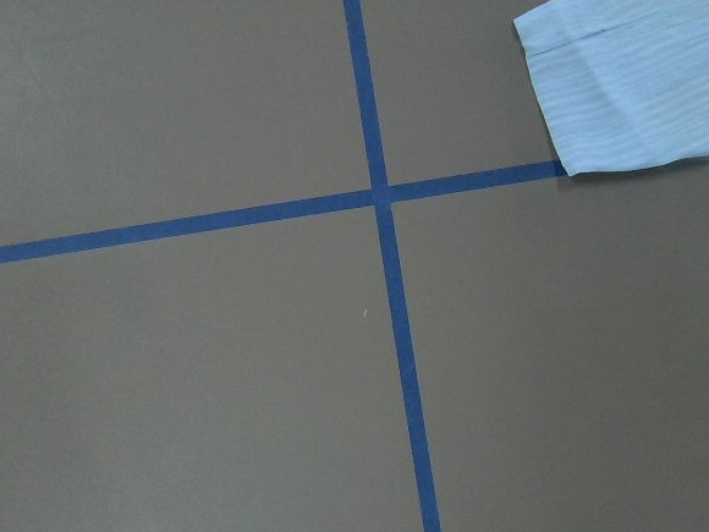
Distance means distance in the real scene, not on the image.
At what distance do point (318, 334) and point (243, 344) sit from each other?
4.5 cm

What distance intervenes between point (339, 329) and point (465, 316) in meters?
0.075

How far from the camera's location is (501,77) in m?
0.335

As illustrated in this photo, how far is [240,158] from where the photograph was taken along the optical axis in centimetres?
34.1

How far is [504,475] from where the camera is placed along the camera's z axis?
333mm

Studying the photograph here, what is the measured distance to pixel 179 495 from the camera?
0.340 m

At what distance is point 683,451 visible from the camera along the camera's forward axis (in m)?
0.329

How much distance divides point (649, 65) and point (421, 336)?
20.8 centimetres

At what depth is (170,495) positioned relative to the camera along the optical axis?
340 mm

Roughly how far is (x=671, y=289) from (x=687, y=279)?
0.036ft

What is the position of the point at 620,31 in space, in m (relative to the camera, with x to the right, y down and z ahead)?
(0.156, -0.137, 0.332)

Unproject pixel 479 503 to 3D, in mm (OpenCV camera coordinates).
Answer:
(74, 141, 333)

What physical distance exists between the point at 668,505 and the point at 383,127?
28.1 cm

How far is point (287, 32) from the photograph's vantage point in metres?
0.340

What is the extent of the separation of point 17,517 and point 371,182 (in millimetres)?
294

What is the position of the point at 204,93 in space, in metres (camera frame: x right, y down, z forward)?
(-0.089, -0.102, 0.342)

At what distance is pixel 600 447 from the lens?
33.1 cm

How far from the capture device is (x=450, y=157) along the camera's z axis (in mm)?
336
